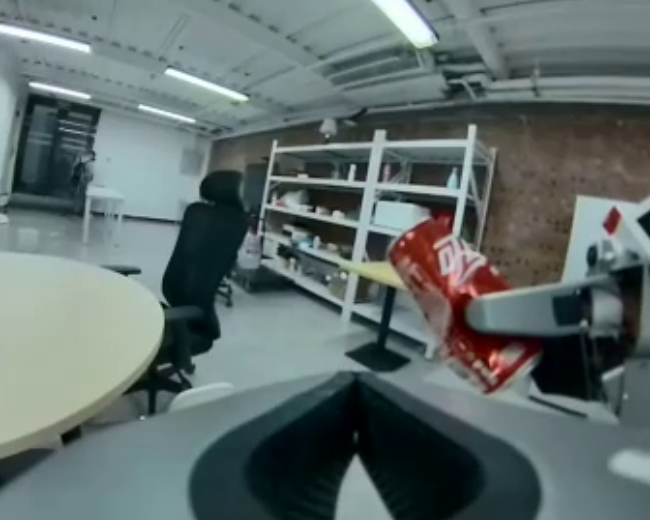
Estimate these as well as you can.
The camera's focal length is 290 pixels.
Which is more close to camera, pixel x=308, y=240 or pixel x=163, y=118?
Pixel x=308, y=240.

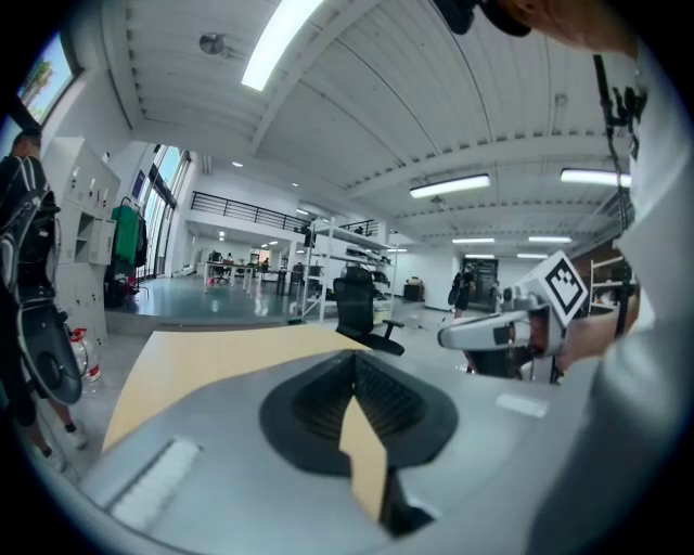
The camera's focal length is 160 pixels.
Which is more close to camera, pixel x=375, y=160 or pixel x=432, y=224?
Pixel x=375, y=160.

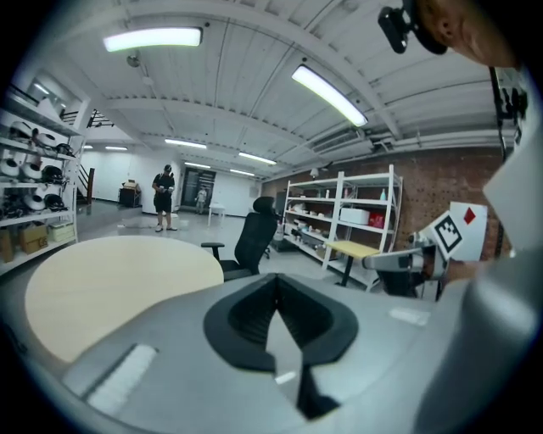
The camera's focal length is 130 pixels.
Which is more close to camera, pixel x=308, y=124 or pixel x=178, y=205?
Pixel x=308, y=124.

